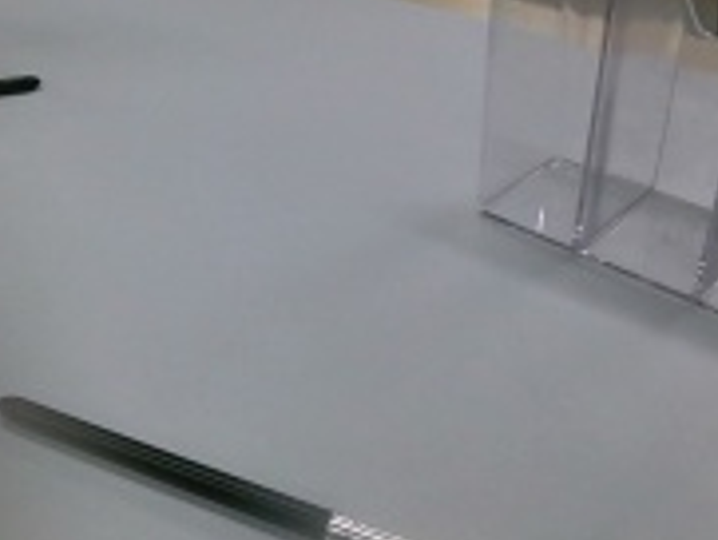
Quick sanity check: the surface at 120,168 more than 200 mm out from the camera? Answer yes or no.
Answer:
Yes
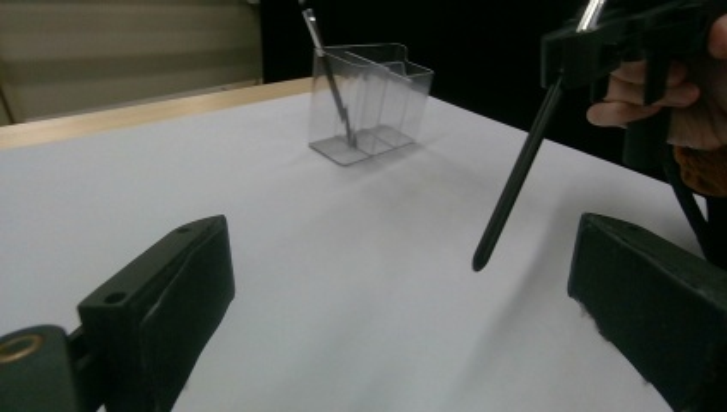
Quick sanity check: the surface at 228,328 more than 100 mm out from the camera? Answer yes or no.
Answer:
Yes
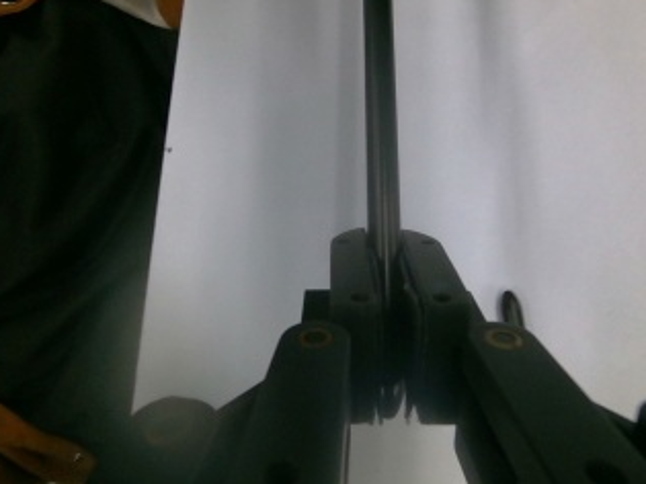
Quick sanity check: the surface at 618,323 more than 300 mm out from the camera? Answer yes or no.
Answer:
No
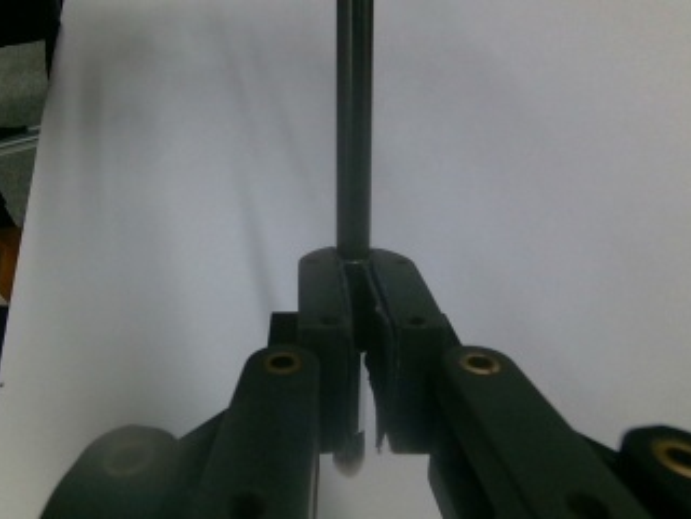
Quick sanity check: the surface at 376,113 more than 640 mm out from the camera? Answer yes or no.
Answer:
No
